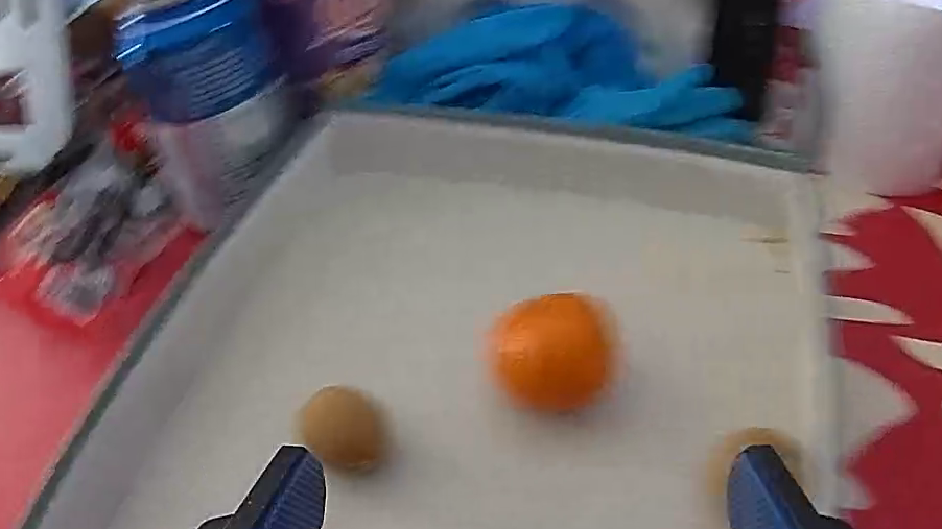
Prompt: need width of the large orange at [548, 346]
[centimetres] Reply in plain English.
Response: The width across the large orange at [548, 346] works out to 3.5 cm.

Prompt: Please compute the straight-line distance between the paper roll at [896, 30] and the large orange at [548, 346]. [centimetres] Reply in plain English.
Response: distance from the paper roll at [896, 30] to the large orange at [548, 346] is roughly 19.6 cm

